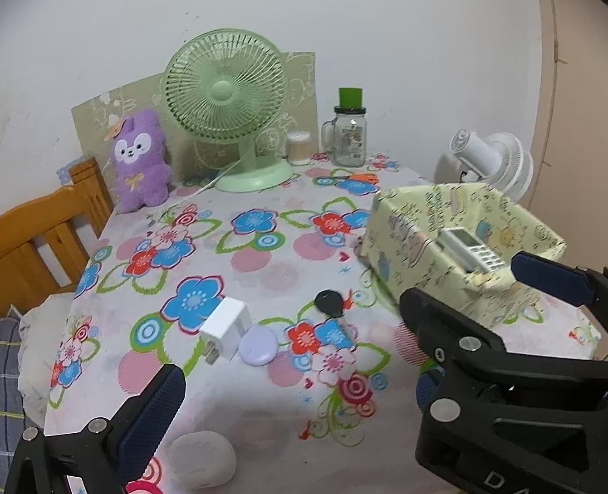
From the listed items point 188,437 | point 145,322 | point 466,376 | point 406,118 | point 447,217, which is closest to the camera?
point 466,376

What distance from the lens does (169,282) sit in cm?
33.5

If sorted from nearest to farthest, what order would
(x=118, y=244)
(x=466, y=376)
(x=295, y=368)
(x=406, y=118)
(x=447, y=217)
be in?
(x=466, y=376) < (x=295, y=368) < (x=447, y=217) < (x=118, y=244) < (x=406, y=118)

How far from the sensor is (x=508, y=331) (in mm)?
243

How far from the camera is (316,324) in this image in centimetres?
27.3

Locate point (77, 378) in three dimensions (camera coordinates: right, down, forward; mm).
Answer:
(-261, 138, 213)

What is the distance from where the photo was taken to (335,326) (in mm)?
269

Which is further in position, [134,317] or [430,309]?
[134,317]

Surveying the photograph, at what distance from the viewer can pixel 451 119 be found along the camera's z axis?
78.6cm

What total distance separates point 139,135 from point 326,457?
0.633 m

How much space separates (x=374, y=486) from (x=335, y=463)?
36 millimetres

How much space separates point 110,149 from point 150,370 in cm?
56.3

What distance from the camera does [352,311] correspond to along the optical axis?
28.4 centimetres

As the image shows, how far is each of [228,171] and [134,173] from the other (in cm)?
20.5

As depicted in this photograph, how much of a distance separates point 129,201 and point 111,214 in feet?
0.363

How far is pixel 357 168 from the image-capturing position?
0.622 meters

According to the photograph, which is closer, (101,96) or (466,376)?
(466,376)

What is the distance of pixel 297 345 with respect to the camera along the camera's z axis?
253mm

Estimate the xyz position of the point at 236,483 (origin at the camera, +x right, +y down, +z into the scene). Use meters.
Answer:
(-0.051, 0.173, 0.147)

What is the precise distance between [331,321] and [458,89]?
2.993ft

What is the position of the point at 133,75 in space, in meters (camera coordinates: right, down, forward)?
(-0.374, -0.406, 0.457)

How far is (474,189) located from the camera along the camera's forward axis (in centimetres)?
32.6

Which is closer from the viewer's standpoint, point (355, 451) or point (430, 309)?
point (430, 309)
